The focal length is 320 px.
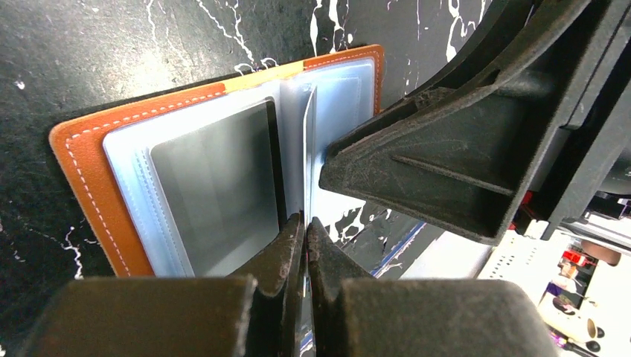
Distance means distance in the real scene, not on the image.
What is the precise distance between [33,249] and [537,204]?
182 millimetres

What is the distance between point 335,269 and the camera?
0.273 feet

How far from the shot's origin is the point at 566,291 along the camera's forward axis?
244.7cm

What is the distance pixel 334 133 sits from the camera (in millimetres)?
174

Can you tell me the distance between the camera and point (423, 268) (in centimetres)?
41.5

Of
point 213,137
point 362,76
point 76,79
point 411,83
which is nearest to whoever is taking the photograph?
point 76,79

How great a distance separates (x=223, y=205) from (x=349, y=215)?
0.117 meters

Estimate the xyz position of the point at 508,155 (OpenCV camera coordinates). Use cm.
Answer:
(7.8, -1.0, 12.6)

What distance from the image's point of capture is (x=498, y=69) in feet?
0.372

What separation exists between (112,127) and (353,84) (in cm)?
11.7

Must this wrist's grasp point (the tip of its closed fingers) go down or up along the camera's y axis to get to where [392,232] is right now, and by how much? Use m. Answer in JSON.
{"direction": "down", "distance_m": 0.030}

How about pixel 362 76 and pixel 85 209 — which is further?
pixel 362 76

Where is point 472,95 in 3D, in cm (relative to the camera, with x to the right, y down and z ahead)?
(5.9, -3.1, 11.5)

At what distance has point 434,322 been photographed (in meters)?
0.031

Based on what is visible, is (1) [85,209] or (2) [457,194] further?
(2) [457,194]

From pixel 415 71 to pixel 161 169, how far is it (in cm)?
18.4

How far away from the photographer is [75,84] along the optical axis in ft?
0.302

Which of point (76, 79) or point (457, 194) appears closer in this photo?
point (76, 79)

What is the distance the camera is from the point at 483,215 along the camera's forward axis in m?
0.135

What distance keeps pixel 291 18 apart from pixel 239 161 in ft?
0.213

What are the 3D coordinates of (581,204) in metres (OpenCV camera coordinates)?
(0.103, 0.009, 0.120)

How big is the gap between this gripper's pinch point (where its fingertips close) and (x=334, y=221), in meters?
0.073

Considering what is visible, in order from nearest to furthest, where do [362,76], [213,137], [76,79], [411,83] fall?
1. [76,79]
2. [213,137]
3. [362,76]
4. [411,83]

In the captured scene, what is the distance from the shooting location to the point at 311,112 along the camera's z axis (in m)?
0.148

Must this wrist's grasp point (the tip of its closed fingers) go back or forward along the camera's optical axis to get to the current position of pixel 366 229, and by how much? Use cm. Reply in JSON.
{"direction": "forward", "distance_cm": 11.3}

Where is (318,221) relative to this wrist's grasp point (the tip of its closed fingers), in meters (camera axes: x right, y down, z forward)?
(0.006, -0.002, -0.018)

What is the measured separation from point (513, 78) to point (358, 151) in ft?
0.201
